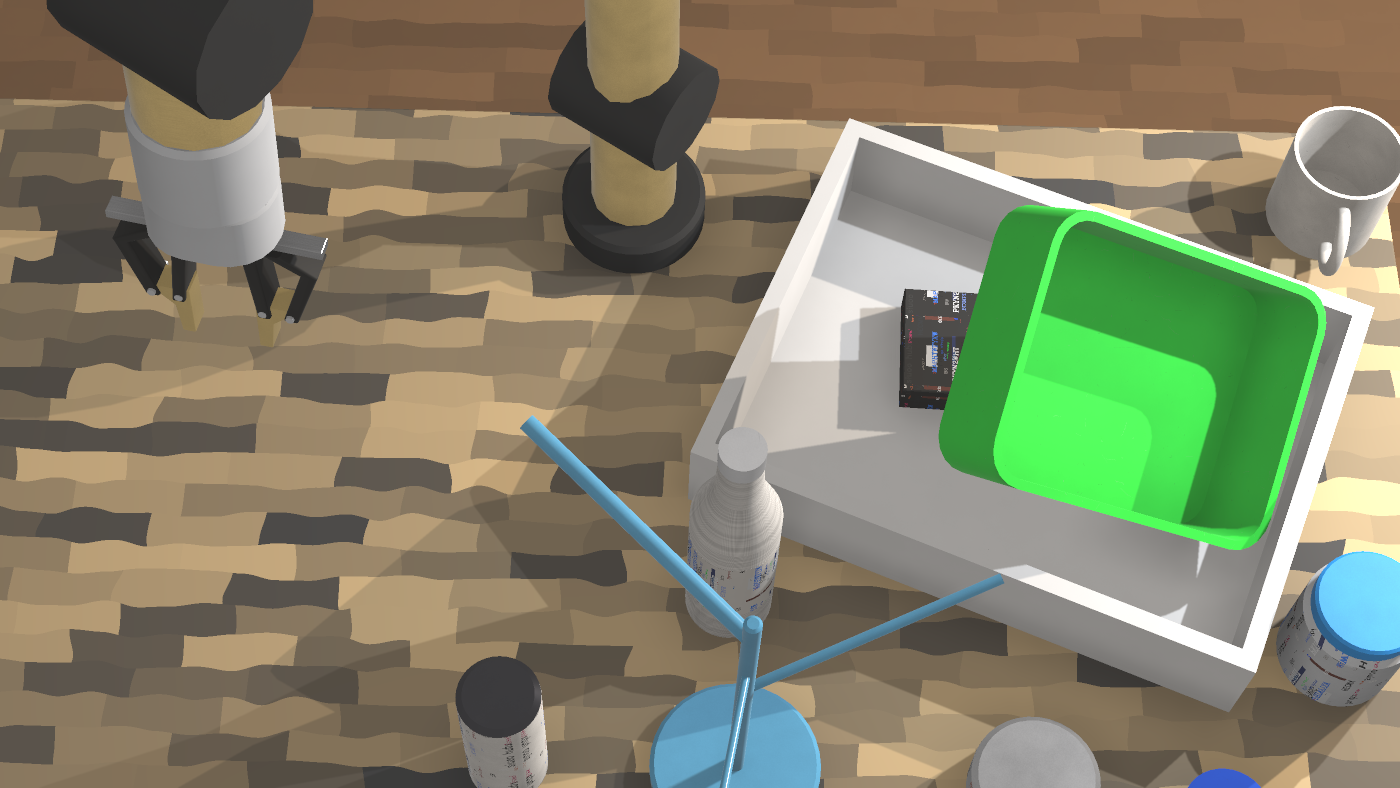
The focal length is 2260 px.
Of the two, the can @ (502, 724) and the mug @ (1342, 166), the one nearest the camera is the can.
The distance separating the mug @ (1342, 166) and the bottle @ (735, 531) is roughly 0.6 metres.
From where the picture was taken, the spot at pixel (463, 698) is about 1.4 metres away.
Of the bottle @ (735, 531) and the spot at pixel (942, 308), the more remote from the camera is the spot at pixel (942, 308).
